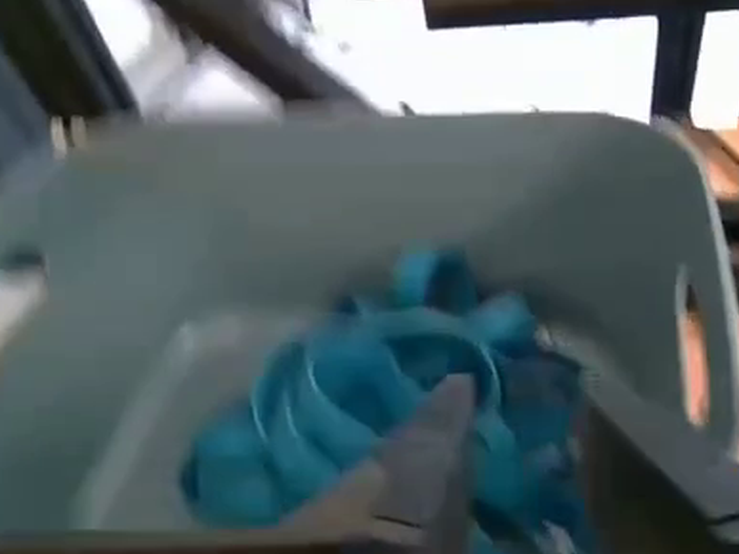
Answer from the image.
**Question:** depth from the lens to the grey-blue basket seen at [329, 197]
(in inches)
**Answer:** ~11.6in

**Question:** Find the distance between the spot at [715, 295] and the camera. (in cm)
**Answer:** ~16.1cm

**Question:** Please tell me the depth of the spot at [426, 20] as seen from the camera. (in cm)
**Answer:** ~55.7cm

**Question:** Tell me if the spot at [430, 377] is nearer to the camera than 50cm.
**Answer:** yes

